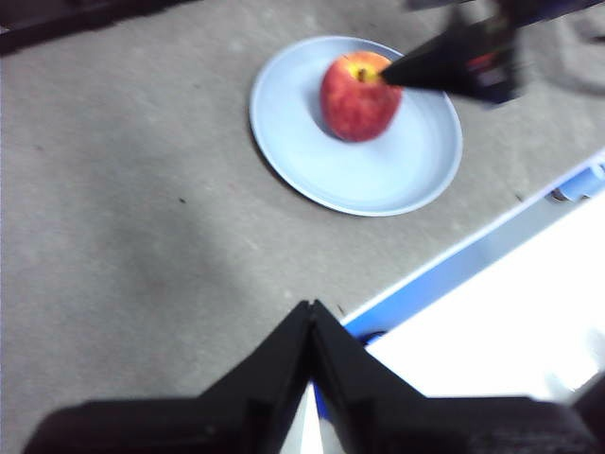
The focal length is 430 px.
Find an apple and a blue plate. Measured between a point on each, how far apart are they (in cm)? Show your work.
Apple: pixel (360, 104), depth: about 36.0 cm
Blue plate: pixel (388, 175), depth: about 39.9 cm
Offset in the image plane: about 6.2 cm
Depth offset = 39.9 - 36.0 = 3.9 cm
Distance = sqrt(offset in the image plane^2 + depth offset^2) = sqrt(6.2^2 + 3.9^2) = 7.3 cm
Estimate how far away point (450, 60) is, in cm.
29.5
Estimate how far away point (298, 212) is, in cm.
37.2
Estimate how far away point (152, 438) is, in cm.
5.2
